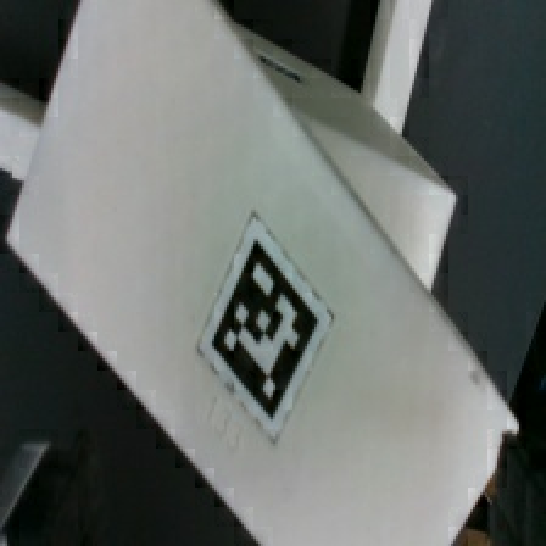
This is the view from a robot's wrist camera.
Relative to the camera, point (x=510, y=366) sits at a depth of 31.0 centimetres.
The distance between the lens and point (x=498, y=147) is 27.1 centimetres.
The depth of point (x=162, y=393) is 10.1 centimetres.
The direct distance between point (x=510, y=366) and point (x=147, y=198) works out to 31.2 centimetres.
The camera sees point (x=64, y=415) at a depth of 29.1 centimetres.
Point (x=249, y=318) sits 9.9 centimetres from the camera.
